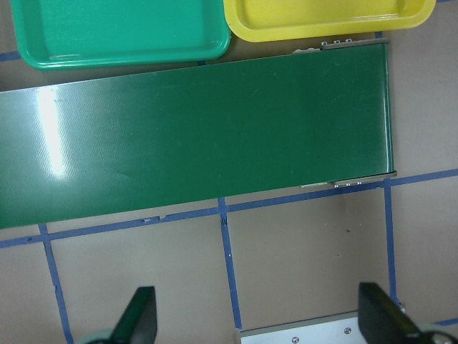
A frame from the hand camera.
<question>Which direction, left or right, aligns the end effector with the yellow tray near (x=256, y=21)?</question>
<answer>right</answer>
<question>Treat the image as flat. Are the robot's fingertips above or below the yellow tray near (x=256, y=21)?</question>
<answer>below</answer>
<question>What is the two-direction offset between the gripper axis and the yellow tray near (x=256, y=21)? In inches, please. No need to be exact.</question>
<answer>right 1 inch; up 9 inches</answer>
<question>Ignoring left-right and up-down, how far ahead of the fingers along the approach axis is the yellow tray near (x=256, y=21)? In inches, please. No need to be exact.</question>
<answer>12 inches</answer>
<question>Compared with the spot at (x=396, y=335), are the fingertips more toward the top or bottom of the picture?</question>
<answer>top</answer>
